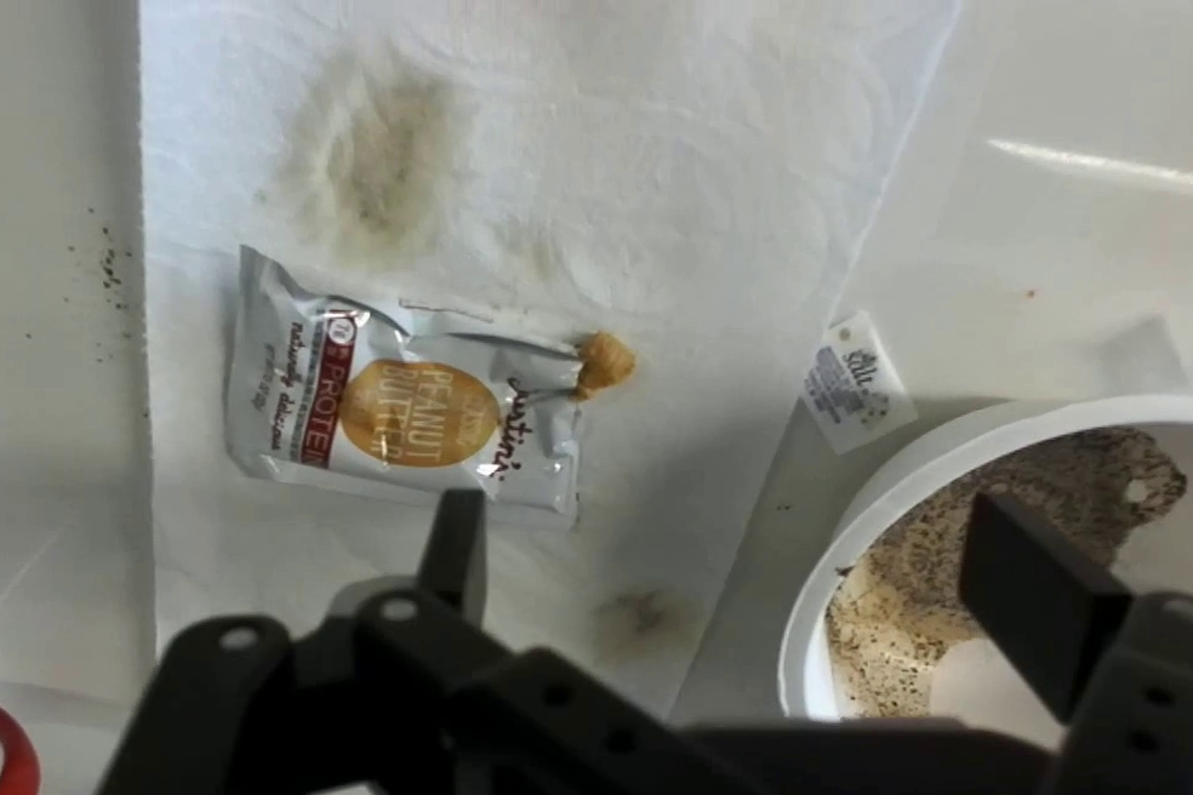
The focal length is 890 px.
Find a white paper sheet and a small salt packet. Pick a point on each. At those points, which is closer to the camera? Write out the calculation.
White paper sheet: at (671, 182), depth ~ 22.6 cm
Small salt packet: at (856, 387), depth ~ 25.4 cm
Comparison: 22.6 < 25.4
Answer: white paper sheet
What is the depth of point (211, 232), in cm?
23.3
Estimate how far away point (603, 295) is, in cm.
24.1
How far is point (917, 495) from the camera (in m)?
0.21
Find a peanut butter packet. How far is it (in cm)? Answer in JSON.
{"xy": [416, 417], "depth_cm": 25.3}
